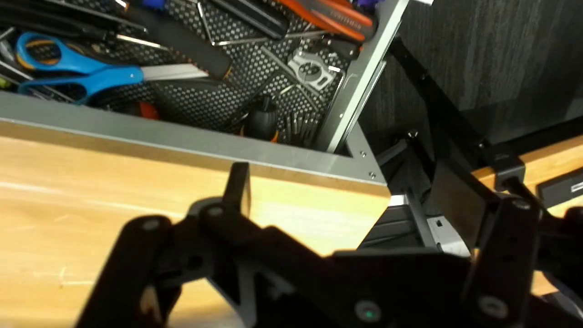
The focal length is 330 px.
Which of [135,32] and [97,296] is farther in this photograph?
[135,32]

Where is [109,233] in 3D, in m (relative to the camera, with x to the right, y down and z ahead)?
(-0.186, 0.073, 0.334)

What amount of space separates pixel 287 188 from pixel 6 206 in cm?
25.2

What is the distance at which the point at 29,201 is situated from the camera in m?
0.296

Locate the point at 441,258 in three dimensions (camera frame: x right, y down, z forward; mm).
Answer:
(41, 28, 94)

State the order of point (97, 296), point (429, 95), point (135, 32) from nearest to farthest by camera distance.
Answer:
1. point (97, 296)
2. point (135, 32)
3. point (429, 95)

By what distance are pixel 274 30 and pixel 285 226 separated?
20.2cm

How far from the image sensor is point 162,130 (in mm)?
315

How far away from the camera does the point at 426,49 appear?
1.148 metres

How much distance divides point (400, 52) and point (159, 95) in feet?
2.739

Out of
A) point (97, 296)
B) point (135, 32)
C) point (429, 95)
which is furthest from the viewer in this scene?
point (429, 95)

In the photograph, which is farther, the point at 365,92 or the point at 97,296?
the point at 365,92

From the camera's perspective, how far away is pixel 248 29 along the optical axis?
0.341 meters

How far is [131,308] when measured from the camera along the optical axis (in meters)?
0.075

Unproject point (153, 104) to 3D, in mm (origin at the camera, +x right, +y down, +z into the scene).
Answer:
(-162, -64, 382)

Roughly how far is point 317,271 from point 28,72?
0.385 meters

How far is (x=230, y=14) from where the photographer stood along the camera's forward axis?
12.59 inches

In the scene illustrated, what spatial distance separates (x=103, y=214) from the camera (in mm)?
316

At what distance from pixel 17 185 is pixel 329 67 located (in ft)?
1.038

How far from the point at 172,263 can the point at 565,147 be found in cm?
66.7

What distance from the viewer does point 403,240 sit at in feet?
3.157

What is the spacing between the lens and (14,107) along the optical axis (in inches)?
11.26
